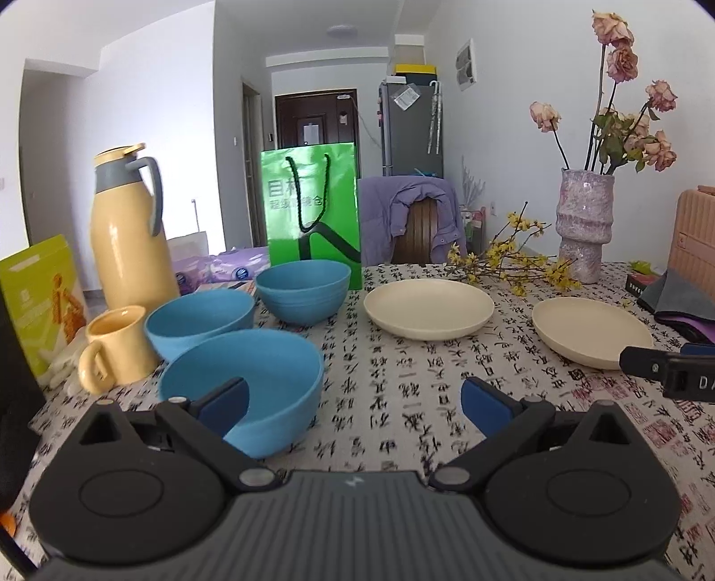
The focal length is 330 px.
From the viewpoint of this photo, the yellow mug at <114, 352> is 33.3cm away.
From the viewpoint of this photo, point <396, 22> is 259.6cm away.
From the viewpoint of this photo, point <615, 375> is 31.6cm away.
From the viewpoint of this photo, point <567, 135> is 102.4cm away.
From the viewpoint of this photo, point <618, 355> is 35.1cm away.
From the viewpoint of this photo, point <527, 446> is 7.1cm away.
